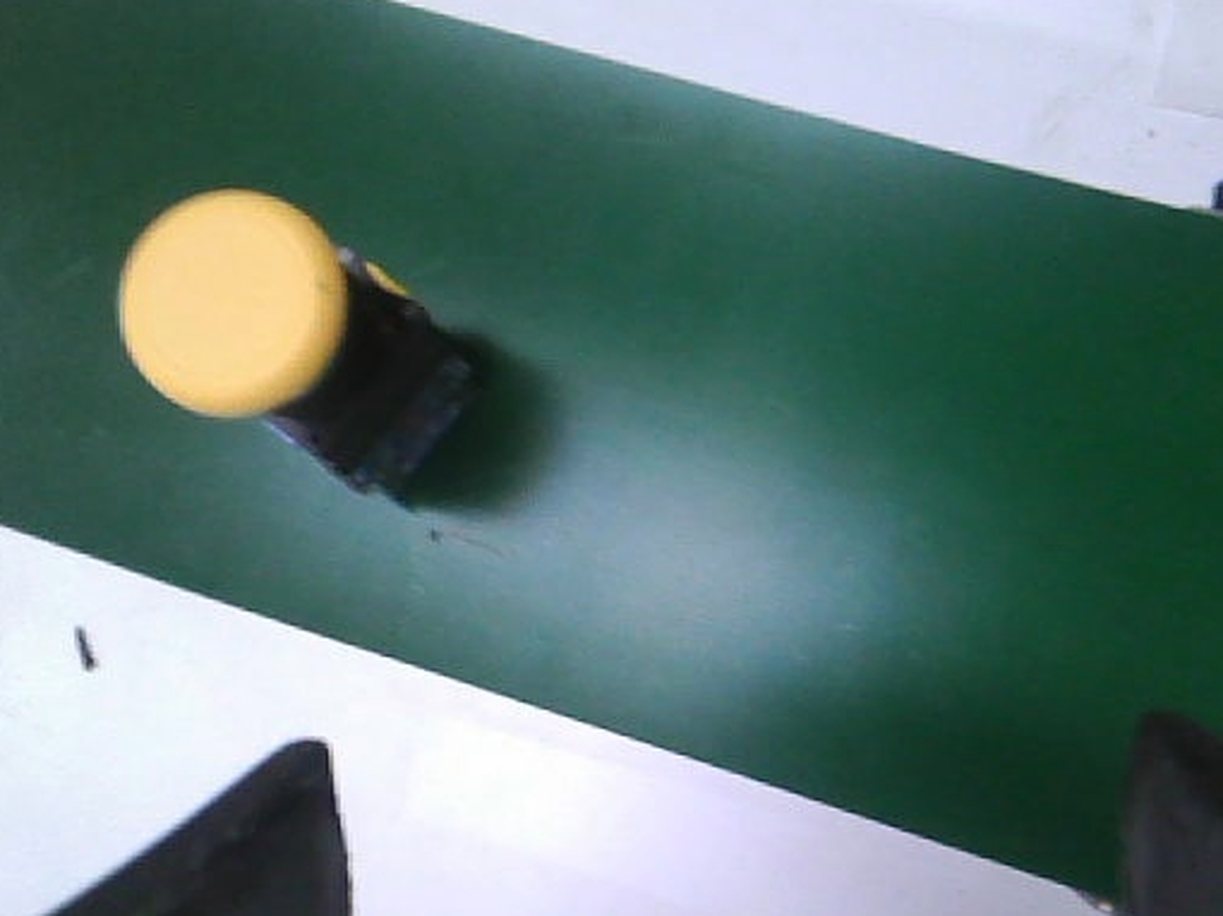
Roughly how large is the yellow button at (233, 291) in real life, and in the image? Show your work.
Real size ≈ 3.7 cm
Endpoints: (233, 190), (233, 416)
Apparent size = 416 − 190 = 226 px
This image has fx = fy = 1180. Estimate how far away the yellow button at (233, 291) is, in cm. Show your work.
Distance from the camera = focal length × real size / apparent size = 1180 × 3.7 / 226 = 19.3 cm
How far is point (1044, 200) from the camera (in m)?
0.262
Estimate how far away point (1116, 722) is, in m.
0.246
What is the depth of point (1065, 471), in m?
0.255
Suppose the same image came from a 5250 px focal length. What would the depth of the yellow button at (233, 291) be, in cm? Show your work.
Distance from the camera = focal length × real size / apparent size = 5250 × 3.7 / 226 = 86.0 cm
